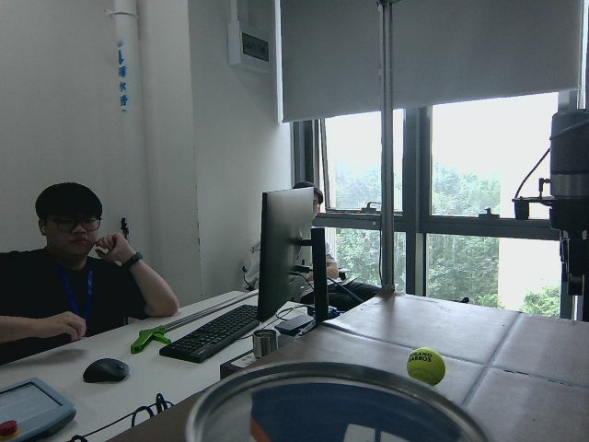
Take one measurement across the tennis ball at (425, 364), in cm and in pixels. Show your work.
True size ≈ 6.3 cm
Edge pixels: (409, 358), (444, 371)
Size in the image = √((444 − 409)² + (371 − 358)²) = 37 px
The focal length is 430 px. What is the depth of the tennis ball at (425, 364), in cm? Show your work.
Depth = focal length × true size ÷ size in the image = 430 × 6.3 ÷ 37 = 73.2 cm
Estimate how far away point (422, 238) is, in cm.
277.4
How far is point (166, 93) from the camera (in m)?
2.35
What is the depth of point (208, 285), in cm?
242.0
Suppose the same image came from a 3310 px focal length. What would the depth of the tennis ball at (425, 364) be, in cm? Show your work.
Depth = focal length × true size ÷ size in the image = 3310 × 6.3 ÷ 37 = 563.6 cm
